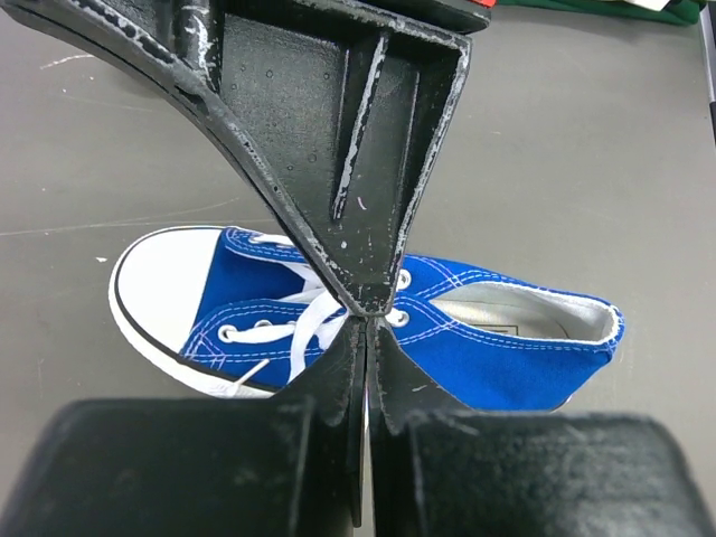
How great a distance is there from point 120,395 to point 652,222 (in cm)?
35.9

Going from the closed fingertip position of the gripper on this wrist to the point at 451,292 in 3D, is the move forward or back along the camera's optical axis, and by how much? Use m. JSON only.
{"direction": "forward", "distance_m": 0.078}

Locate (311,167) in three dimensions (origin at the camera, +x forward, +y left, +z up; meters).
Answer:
(0.112, 0.013, 0.026)

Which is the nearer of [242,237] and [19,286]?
[242,237]

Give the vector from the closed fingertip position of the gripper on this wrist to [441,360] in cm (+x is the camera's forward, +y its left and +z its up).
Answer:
(7.2, -3.8, -2.7)

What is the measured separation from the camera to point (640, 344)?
268 millimetres

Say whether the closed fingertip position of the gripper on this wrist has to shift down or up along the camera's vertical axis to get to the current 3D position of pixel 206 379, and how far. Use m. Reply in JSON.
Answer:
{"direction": "down", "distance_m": 0.036}

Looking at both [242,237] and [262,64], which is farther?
[242,237]

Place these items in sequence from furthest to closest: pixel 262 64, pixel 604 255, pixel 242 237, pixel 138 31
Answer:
pixel 604 255 → pixel 242 237 → pixel 262 64 → pixel 138 31

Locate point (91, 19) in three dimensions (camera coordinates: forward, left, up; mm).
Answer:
(79, 50, 45)

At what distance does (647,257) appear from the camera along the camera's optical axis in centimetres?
29.4

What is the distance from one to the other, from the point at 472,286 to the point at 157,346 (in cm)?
16.0

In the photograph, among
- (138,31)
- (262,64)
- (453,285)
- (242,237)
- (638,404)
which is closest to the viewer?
(138,31)

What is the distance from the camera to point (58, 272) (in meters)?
0.263

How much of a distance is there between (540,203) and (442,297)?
131 millimetres

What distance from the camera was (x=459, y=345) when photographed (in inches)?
8.66

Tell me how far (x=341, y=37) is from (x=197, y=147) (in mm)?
238

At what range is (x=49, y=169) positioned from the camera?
11.56 inches

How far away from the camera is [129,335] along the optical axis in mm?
219

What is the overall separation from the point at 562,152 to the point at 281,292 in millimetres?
239

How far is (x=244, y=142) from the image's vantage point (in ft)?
0.318

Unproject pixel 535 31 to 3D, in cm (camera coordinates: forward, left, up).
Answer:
(38.0, -15.0, 20.9)

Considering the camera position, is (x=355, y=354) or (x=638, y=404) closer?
(x=355, y=354)

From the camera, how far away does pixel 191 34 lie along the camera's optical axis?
85 mm

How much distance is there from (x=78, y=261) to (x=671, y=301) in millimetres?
378

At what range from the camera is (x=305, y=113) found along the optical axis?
0.107 meters

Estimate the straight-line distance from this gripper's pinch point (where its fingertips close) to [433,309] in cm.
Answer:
6.7
